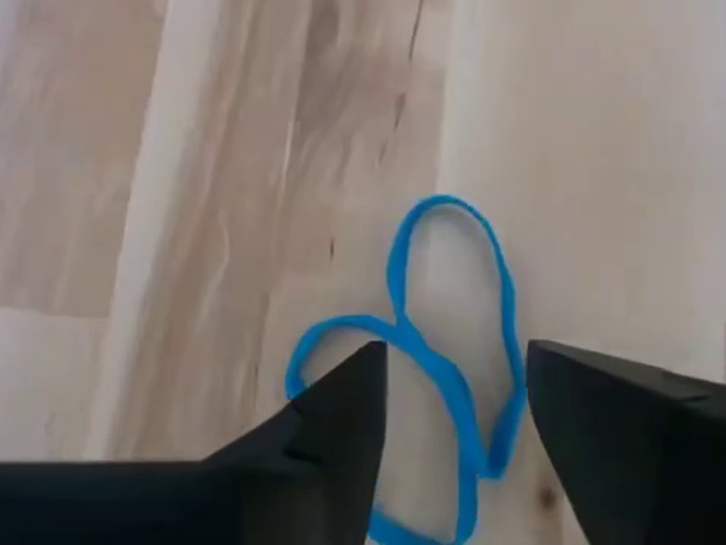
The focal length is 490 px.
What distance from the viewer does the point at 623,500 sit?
66 millimetres

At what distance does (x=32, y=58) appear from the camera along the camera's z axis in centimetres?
15.5

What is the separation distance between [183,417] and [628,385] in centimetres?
11.2

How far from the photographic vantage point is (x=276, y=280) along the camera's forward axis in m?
0.14

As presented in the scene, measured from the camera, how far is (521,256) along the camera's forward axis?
13.9 cm

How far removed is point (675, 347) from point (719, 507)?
101 millimetres

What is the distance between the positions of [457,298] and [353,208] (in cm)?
4.0

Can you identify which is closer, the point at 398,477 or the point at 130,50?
the point at 398,477

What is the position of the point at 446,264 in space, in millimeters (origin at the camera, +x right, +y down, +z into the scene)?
(24, -2, 140)

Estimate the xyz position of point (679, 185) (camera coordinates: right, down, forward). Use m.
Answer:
(0.096, -0.026, 0.140)

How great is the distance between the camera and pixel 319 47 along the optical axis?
0.498 feet

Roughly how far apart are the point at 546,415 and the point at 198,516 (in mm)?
73

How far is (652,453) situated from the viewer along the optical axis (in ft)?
0.20

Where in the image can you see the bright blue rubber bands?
(446, 380)

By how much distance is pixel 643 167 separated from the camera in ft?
0.46

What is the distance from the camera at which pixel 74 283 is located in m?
0.14
